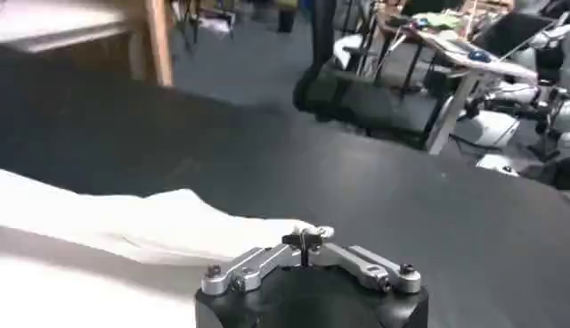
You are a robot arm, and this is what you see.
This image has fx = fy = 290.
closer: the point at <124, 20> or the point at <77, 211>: the point at <77, 211>
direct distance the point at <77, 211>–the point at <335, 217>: 10.3 inches
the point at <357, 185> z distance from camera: 15.8 inches
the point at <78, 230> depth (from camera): 9.9 inches
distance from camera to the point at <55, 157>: 14.0 inches
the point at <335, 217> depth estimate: 13.6 inches
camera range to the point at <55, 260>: 9.5 inches
